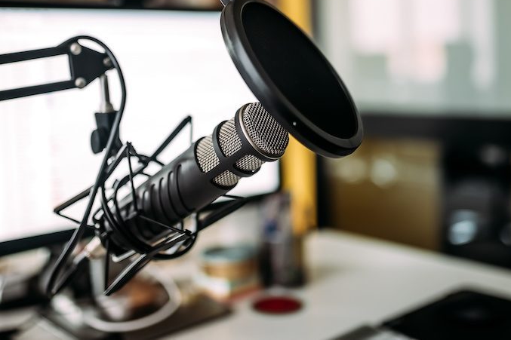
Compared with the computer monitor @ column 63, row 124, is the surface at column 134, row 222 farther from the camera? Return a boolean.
False
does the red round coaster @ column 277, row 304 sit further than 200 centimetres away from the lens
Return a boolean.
False
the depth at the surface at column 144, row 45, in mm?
I'd say 1332 millimetres.
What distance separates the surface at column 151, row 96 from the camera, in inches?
Maybe 53 inches.
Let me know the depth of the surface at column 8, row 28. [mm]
1220 millimetres.
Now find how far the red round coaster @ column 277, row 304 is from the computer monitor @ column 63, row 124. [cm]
Close to 42 centimetres.
